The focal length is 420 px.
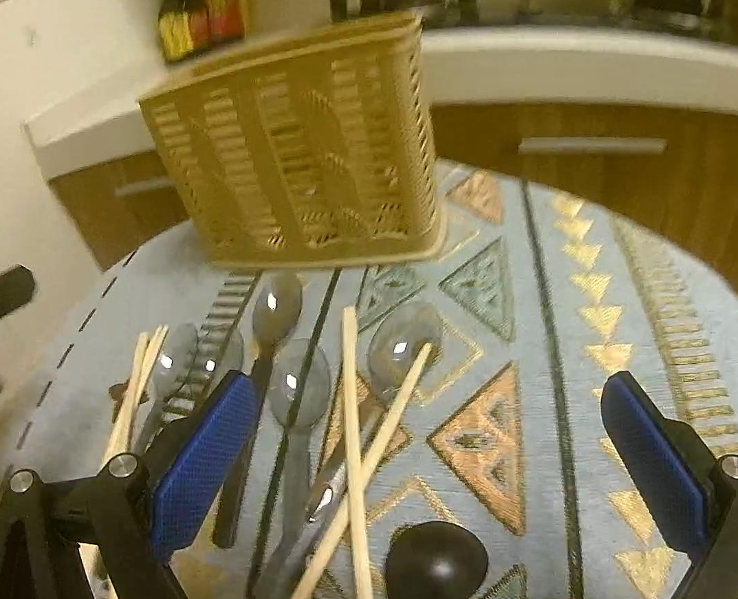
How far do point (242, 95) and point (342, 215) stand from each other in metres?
0.095

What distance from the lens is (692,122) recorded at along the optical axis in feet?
0.928

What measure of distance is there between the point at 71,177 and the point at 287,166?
0.442 meters

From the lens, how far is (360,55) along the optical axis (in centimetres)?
18.2

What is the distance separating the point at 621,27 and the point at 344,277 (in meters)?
0.374

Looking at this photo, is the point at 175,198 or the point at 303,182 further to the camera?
the point at 175,198

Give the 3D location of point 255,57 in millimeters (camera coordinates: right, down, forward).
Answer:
(-86, -166, 257)

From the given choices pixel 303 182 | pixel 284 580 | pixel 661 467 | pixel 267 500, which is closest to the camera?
pixel 661 467

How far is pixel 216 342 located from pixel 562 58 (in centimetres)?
33.2

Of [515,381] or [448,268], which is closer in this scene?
[515,381]

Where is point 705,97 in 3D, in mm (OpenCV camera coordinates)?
(293, -176, 254)

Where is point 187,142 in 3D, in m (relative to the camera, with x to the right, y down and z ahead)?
(-0.119, -0.096, 0.241)

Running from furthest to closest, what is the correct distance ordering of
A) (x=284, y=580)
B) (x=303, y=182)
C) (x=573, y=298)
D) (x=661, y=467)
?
(x=303, y=182) > (x=573, y=298) > (x=284, y=580) > (x=661, y=467)

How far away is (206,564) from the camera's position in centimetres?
15.9

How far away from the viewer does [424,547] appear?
0.149m

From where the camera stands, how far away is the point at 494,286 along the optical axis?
0.241 meters

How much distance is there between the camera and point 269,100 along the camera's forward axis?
20.8cm

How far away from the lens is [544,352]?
20.1 cm

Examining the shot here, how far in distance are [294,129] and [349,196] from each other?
0.052 metres

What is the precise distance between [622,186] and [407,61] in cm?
28.2

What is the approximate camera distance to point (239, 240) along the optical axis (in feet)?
0.965

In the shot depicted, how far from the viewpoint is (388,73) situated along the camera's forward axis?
0.616 ft

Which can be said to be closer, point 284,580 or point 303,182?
point 284,580
